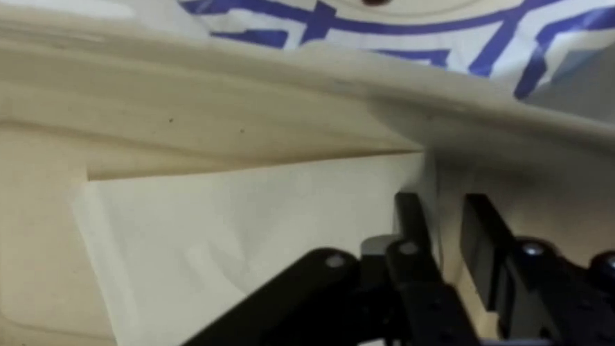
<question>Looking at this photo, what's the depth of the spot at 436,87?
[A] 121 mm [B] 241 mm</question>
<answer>[A]</answer>
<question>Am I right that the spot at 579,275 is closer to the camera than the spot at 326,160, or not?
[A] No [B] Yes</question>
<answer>[B]</answer>
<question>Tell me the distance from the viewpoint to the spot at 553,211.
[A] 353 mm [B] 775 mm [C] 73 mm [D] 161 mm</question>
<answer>[D]</answer>
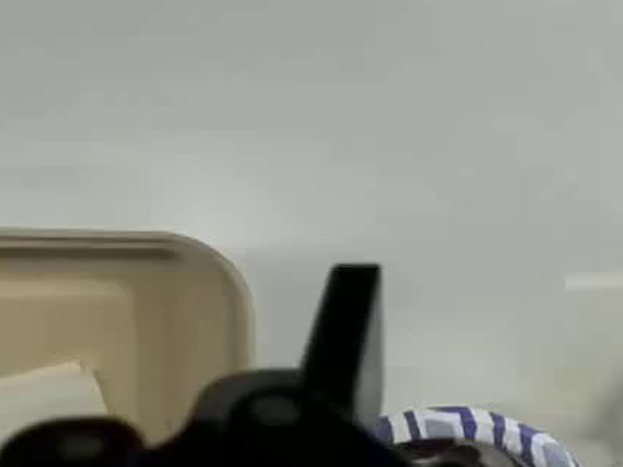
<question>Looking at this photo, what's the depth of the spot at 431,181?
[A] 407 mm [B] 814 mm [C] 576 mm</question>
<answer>[A]</answer>
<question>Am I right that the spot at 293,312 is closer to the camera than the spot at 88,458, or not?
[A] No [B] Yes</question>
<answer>[A]</answer>
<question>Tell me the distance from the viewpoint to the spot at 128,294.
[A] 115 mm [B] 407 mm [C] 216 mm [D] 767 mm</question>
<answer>[B]</answer>
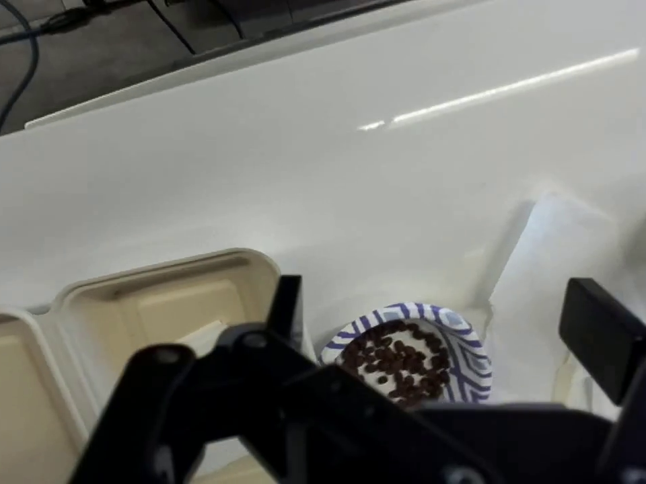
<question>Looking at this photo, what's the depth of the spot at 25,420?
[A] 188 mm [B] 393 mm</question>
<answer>[B]</answer>
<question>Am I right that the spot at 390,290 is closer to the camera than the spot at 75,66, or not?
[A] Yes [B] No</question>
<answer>[A]</answer>
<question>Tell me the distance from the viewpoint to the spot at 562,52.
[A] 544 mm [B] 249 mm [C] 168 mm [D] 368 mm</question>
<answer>[D]</answer>
